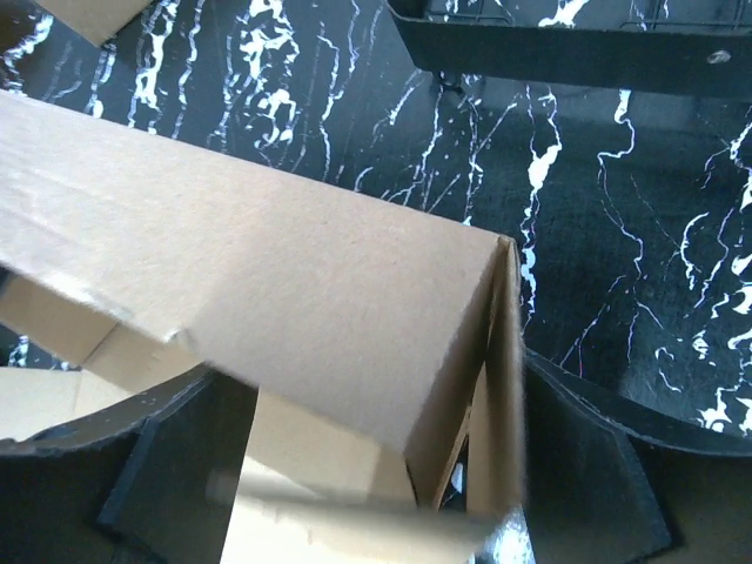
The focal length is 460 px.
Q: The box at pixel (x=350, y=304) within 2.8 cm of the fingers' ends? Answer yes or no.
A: No.
